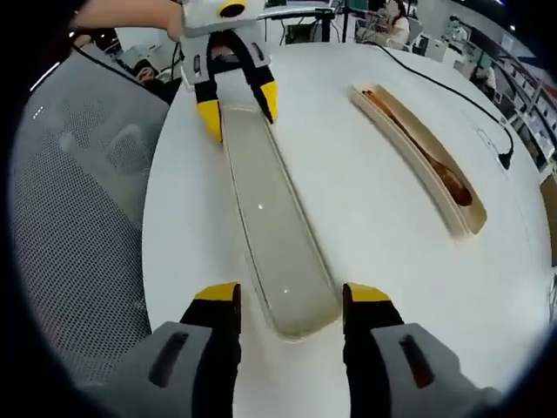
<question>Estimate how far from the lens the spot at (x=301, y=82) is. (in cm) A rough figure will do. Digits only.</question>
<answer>25</answer>
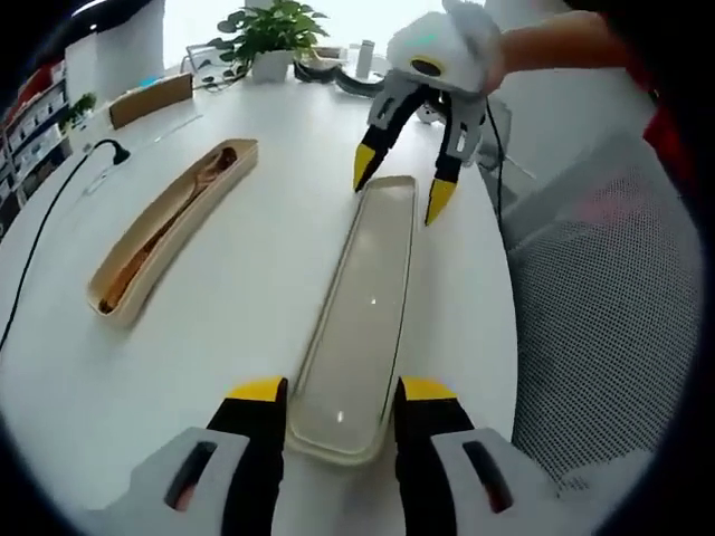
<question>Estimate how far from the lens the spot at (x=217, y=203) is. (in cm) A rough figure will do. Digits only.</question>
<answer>19</answer>
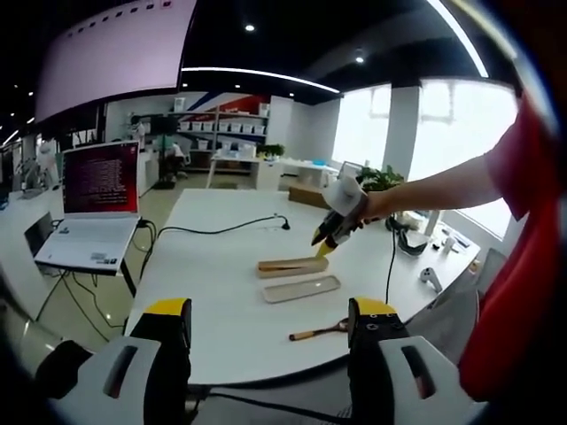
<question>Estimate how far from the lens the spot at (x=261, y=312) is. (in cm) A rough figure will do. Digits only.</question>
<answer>40</answer>
